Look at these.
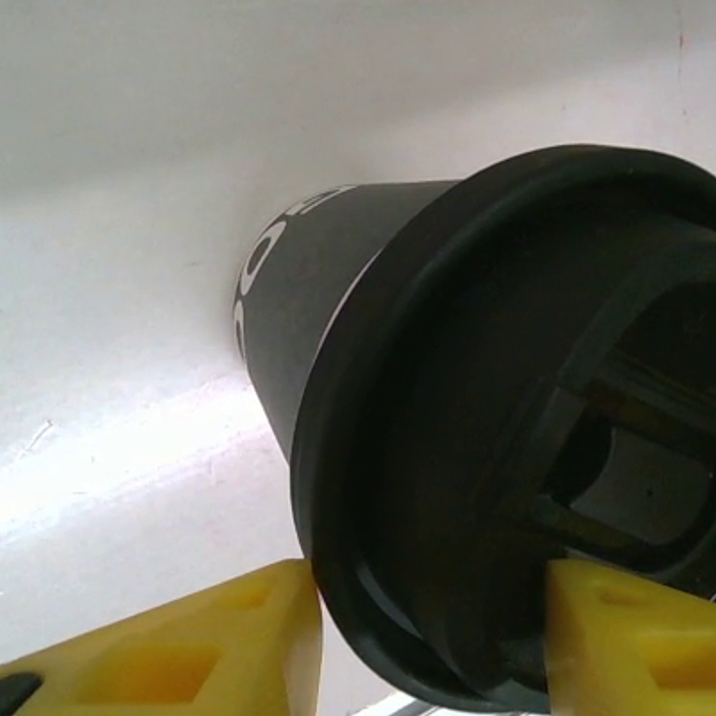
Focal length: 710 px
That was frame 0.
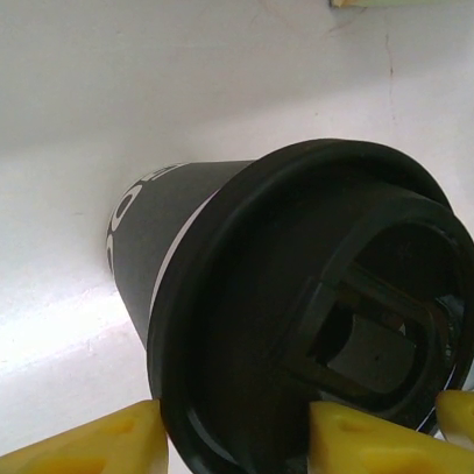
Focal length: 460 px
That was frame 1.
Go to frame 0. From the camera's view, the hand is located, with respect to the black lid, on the left.
